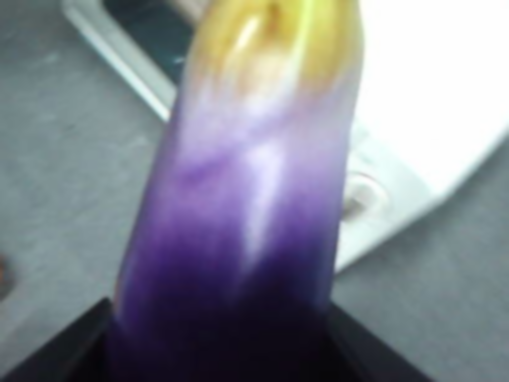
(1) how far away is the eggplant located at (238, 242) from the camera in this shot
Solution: I'd say 8.4 cm.
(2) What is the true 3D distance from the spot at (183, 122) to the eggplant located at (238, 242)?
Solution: It's about 2.1 cm.
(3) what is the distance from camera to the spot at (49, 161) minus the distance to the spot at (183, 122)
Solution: The spot at (49, 161) sits 40.6 cm further back.
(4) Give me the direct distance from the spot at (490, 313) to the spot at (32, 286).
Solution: Estimated: 44.0 cm.
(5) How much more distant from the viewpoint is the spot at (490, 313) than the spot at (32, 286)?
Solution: The spot at (490, 313) sits 14.8 cm further back.
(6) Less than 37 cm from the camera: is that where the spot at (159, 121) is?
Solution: No
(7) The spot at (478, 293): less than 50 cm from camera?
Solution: No
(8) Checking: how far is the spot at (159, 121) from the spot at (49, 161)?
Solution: Approximately 11.5 cm.
